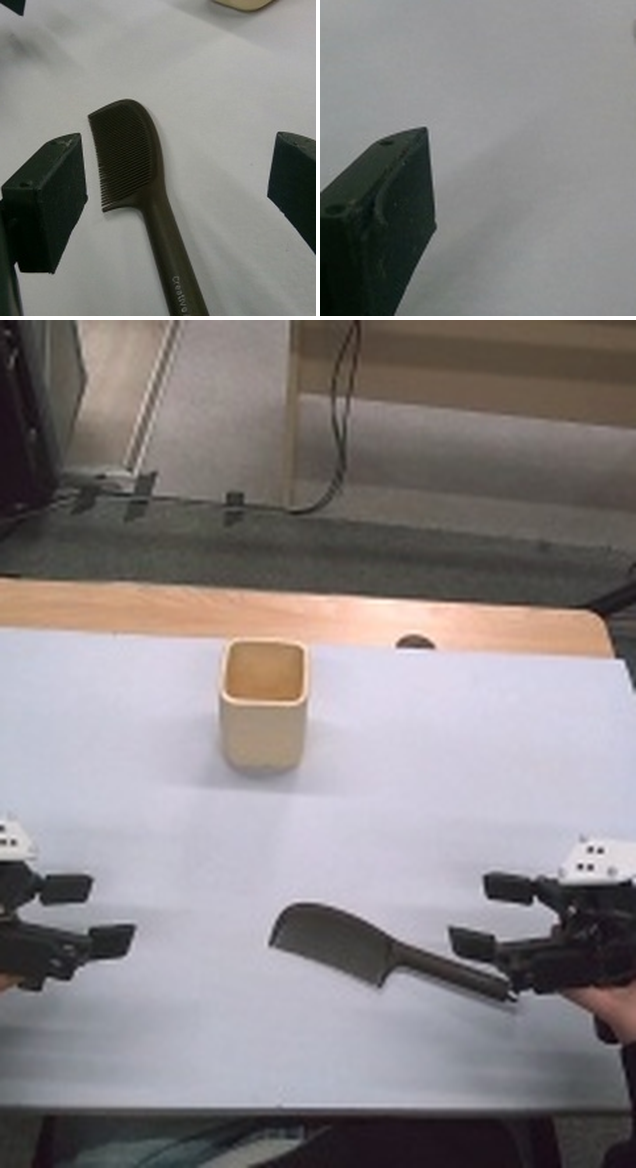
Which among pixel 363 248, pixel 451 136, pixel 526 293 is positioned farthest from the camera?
pixel 451 136

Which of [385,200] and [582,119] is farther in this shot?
[582,119]

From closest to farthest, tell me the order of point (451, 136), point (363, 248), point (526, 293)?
point (363, 248) → point (526, 293) → point (451, 136)

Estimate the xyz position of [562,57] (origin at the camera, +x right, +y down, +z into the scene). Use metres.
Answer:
(0.041, -0.049, 0.207)

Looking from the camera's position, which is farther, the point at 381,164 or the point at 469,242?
the point at 469,242

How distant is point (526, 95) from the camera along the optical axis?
0.629 ft

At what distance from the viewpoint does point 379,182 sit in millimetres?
79

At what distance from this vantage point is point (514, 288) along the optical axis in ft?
0.495

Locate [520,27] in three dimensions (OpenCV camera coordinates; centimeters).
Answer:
(2.1, -6.3, 21.0)

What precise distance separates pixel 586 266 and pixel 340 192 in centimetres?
11.2

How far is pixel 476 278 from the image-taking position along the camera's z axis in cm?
15.0

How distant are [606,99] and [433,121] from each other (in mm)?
84

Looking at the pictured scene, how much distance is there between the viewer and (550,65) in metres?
0.203

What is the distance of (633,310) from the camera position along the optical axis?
157 mm

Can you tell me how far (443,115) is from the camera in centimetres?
17.7

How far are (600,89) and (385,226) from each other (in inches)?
5.99

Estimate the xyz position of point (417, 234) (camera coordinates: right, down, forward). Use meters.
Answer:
(-0.012, 0.016, 0.096)

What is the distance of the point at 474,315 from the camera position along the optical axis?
0.144 m

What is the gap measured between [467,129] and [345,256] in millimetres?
111

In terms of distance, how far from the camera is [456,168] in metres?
0.167

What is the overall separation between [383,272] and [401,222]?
0.011 meters

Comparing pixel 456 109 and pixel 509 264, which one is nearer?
pixel 509 264

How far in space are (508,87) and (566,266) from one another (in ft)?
0.263
